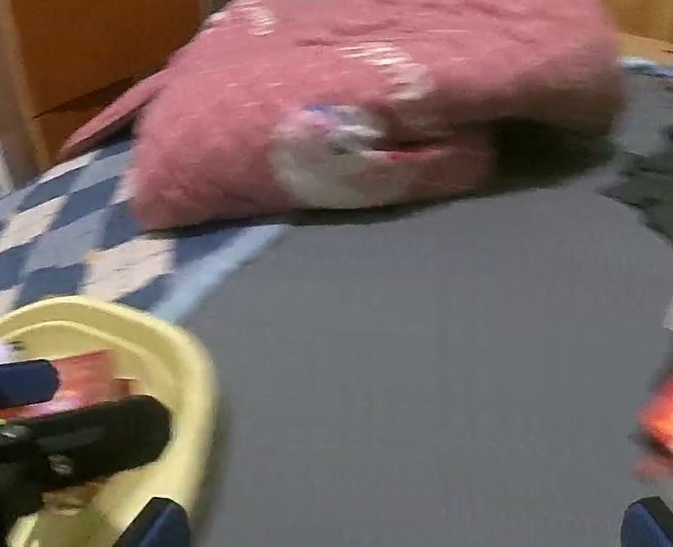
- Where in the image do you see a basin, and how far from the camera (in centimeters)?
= x=178, y=375, 29.5 cm
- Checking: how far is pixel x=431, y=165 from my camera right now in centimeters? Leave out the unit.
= 46.4
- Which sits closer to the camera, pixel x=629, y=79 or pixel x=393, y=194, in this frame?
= pixel x=393, y=194
